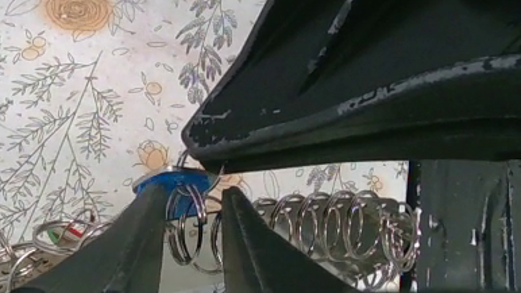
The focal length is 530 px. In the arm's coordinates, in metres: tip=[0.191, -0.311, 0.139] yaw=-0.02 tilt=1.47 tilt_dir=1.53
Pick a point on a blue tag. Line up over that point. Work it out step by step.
Blue tag: at (170, 178)
Where the gripper would land: (189, 193)
Offset right in the image ≈ -0.004 m
Offset up in the image ≈ 0.007 m
Image right, in the arm's axes = (cos(yaw), sin(yaw)) = (cos(-0.02), sin(-0.02)) = (1.000, -0.020)
Image up, in the arm's axes = (-sin(yaw), cos(yaw)) = (0.020, 1.000)
Move = offset right * image right + offset up * image up = -0.004 * (1.000, -0.020) + 0.007 * (0.020, 1.000) = (-0.004, 0.007) m
New position = tip + move = (0.191, -0.311) + (-0.004, 0.007) = (0.187, -0.304) m
Length of the move = sqrt((-0.004)^2 + 0.007^2) = 0.008 m
Lined up before moving (within 0.02 m)? 0.008 < 0.02, so yes
